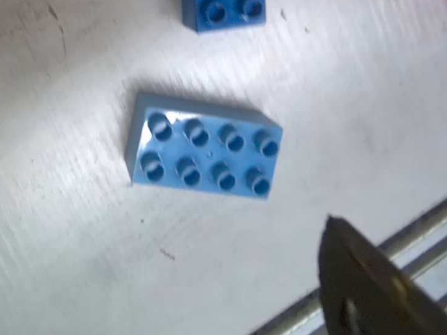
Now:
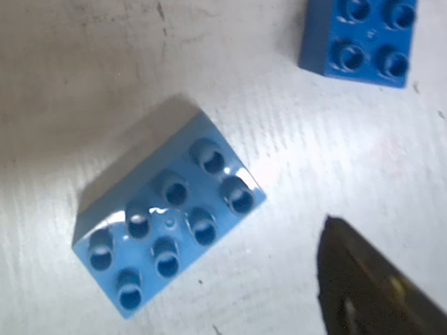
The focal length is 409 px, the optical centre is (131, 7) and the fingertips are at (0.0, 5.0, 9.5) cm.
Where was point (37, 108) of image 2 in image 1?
out of view
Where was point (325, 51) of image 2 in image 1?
[196, 12]
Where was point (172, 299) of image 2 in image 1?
[123, 241]
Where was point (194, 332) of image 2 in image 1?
[146, 260]
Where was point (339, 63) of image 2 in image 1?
[207, 20]
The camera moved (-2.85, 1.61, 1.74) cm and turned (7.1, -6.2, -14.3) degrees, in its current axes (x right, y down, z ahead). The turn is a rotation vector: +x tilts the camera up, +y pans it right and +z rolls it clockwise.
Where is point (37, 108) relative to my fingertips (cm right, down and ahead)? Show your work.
Same point in image 1: out of view, so can't triangulate
Depth ≈ 15.7 cm
Right of the camera ≈ -3.6 cm
Down from the camera ≈ 3.6 cm
From the fingertips = (right, down, depth) − fingertips = (-3.6, 3.6, 15.7) − (0.0, 5.0, 9.5) = (-3.6, -1.4, 6.2) cm
Is that point where the fingertips would close? no
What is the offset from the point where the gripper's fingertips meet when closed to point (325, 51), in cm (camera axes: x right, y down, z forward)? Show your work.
Same point in image 1: (196, 12)
Lens distortion: small
Without the rotation = (196, 12) rotated by (-7.1, 6.2, 14.3) degrees = (233, 85)
Disparity in x = 233 − 325 = -92 px
Pixels from centre = 233 − 131 = 102 px
Depth = (focal length × move right − pixels from centre × move ahead) / disparity = (409 × (-2.85) − 102 × 1.74) / (-92) = (-1165.65 − 177.48) / (-92) = -1343.13 / (-92) = 14.6 cm
Right of the camera = (x − centre x) × depth / focal length = (325 − 131) × 14.6 / 409 = 6.9 cm
Down from the camera = (y − centre y) × depth / focal length = (51 − 7) × 14.6 / 409 = 1.6 cm
From the fingertips = (right, down, depth) − fingertips = (6.9, 1.6, 14.6) − (0.0, 5.0, 9.5) = (6.9, -3.4, 5.1) cm
Is that point where the fingertips would close? no
